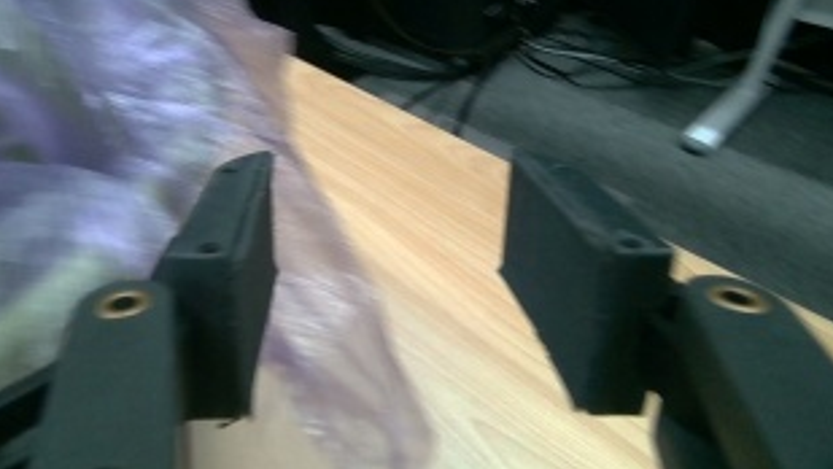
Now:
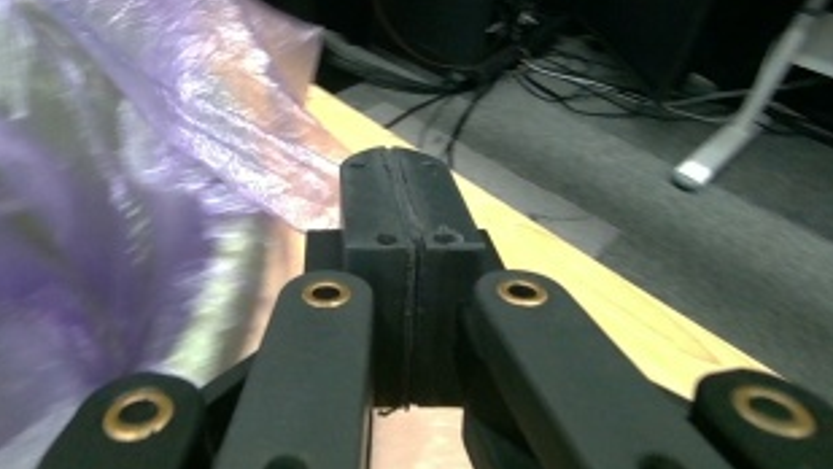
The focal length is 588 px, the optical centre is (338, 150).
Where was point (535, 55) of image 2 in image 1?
[536, 34]
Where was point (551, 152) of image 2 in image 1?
[558, 127]
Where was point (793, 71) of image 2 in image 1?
[798, 27]
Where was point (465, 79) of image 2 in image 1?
[467, 63]
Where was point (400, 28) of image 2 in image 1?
[399, 18]
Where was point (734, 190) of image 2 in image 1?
[746, 150]
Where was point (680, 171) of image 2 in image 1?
[690, 136]
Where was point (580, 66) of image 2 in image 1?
[583, 41]
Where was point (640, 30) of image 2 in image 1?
[638, 0]
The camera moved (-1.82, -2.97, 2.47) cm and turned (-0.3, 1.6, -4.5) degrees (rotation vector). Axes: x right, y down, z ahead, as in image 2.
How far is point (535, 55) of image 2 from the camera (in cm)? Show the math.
Same point in image 1: (536, 34)
Lens distortion: small
With the camera's turn undone = (536, 34) rotated by (0.3, -1.6, 4.5) degrees = (527, 47)
Shift in x = 527 - 535 = -8 px, too small to triangulate
Depth ≈ 190.2 cm
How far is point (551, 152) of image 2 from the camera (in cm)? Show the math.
Same point in image 1: (558, 127)
Lens distortion: small
With the camera's turn undone = (558, 127) rotated by (0.3, -1.6, 4.5) degrees = (541, 141)
Shift in y = 141 - 152 = -11 px
Pixels from centre = 141 - 150 = -9 px
Depth = (focal length * move down - pixels from centre * move ahead) / shift = (588 * (-2.97) - (-9) * 2.47) / (-11) = (-1746.36 - (-22.23)) / (-11) = -1724.13 / (-11) = 156.7 cm
